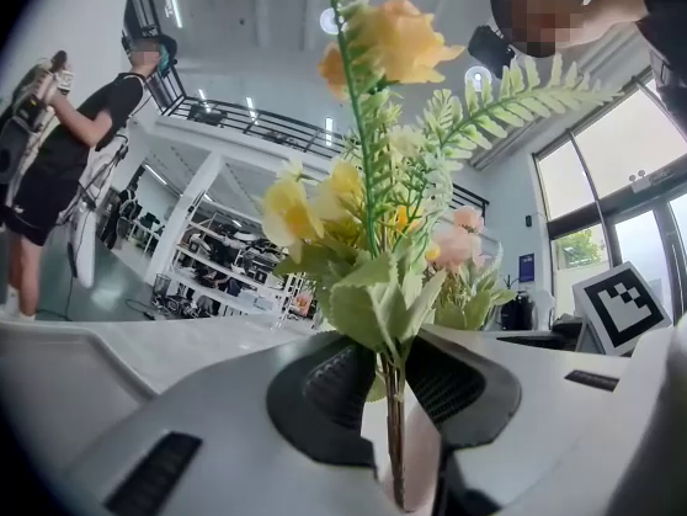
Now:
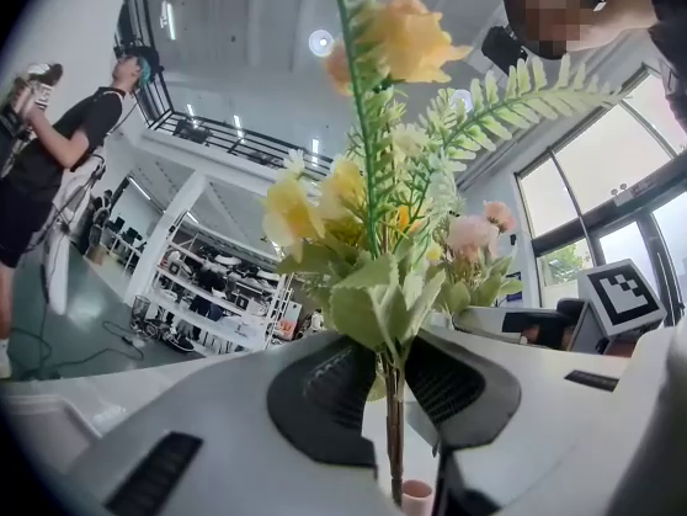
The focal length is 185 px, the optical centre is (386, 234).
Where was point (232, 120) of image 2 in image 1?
[244, 101]
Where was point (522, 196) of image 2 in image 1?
[539, 177]
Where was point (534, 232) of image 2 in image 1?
[550, 214]
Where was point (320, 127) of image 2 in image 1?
[334, 106]
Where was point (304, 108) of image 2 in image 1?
[317, 87]
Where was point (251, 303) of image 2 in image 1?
[270, 277]
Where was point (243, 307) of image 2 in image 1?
[261, 281]
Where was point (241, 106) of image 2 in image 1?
[253, 87]
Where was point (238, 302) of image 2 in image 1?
[256, 276]
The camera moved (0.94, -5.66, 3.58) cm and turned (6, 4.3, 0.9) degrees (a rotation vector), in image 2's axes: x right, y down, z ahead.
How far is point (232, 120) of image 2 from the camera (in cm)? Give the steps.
Same point in image 1: (244, 101)
Lens distortion: too large to triangulate
Depth by eye ~ 417.4 cm
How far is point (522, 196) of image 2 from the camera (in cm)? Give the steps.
Same point in image 1: (539, 177)
Lens distortion: too large to triangulate
Depth by eye ~ 301.8 cm
